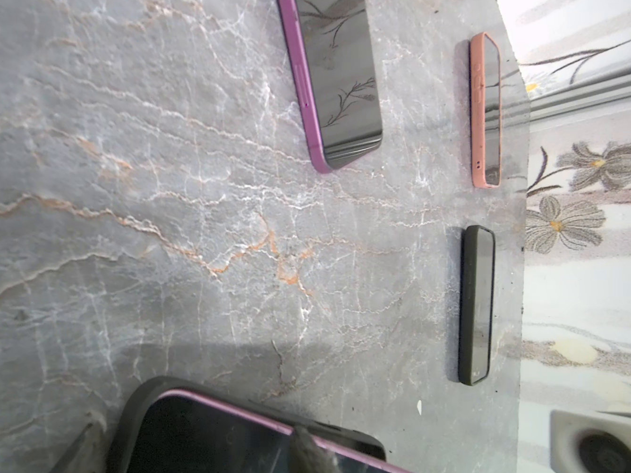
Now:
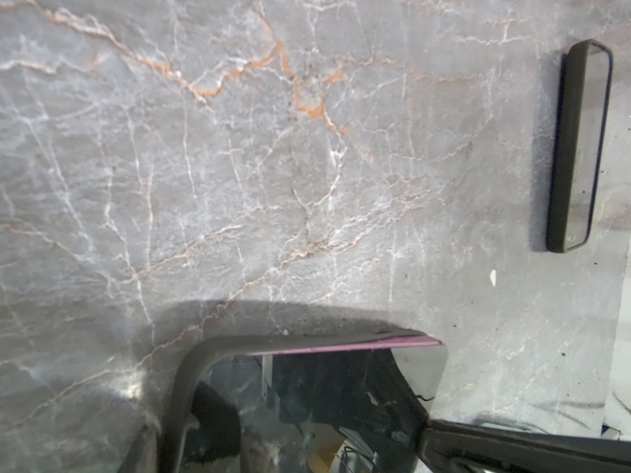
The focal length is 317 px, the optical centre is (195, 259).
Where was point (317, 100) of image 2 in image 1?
[293, 271]
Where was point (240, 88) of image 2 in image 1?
[241, 265]
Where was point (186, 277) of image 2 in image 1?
hidden
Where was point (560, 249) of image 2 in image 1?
[469, 382]
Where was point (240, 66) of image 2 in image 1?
[243, 249]
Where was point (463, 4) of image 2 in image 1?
[394, 200]
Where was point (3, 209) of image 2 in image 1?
[60, 365]
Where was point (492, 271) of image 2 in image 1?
[419, 401]
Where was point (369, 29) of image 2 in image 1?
[331, 220]
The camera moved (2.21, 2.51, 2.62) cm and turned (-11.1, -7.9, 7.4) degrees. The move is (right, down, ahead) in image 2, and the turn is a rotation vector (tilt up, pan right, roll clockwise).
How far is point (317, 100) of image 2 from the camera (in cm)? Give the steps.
Same point in image 1: (293, 271)
Lens distortion: small, but non-square pixels can throw off triangulation
Depth by eye ≈ 12.0 cm
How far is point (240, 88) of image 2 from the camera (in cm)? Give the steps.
Same point in image 1: (241, 265)
Lens distortion: small, but non-square pixels can throw off triangulation
Depth by eye ≈ 10.3 cm
